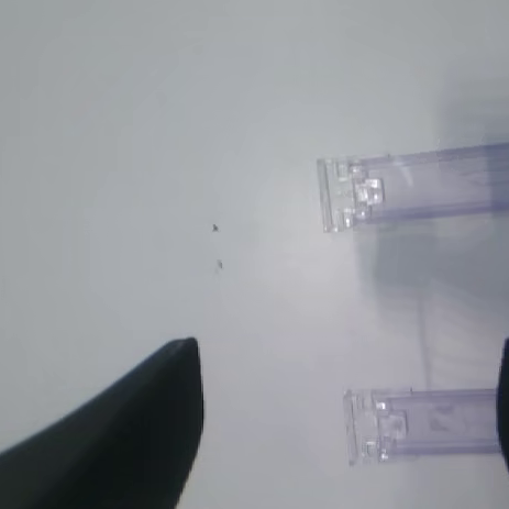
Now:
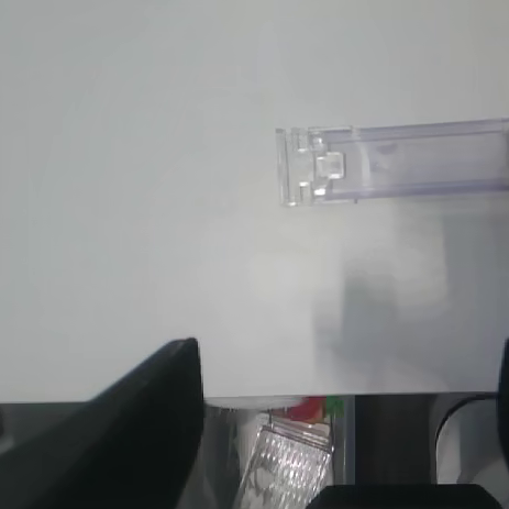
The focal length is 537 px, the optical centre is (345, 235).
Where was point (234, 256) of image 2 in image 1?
[311, 504]
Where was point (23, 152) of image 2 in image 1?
hidden
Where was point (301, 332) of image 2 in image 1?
out of view
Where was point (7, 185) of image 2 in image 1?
hidden
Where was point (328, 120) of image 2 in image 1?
[389, 386]
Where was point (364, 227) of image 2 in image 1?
[427, 482]
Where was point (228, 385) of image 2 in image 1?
out of view
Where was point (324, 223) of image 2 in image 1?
[391, 478]
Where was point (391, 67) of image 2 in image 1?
[447, 340]
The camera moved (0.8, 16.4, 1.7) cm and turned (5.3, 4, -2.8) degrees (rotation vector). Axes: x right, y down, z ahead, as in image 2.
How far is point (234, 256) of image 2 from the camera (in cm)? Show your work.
Match in image 1: (311, 504)
Lens distortion: small
Corrected for the turn = (311, 504) rotated by (-5.3, -4, 2.8) degrees = (255, 569)
Shift in y = 569 - 256 = 313 px
Pixels from centre = 569 - 235 = 334 px
Depth = (focal length × move down - pixels from centre × move ahead) / shift = (537 × 16.4 - 334 × 1.7) / 313 = (8806.8 - 567.8) / 313 = 8239 / 313 = 26.3 cm
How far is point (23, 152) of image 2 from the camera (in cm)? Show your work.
Match in image 1: hidden, so can't triangulate
Depth ≈ 27.6 cm
